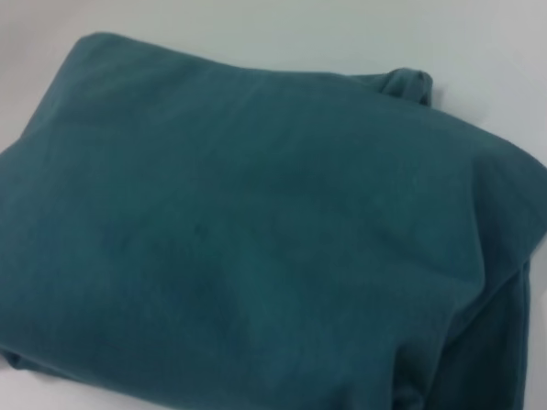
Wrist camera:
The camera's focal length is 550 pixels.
please estimate depth for point column 11, row 120
Report lengths in millimeters.
=> 357
What's the z-distance of point column 496, row 125 from the camera (millimeters)?
=> 292
Camera-to-point column 70, row 13 range (millimeters)?
=> 403
Find the distance between point column 183, row 30 and the camera. Report lengths in millimeters.
=> 372
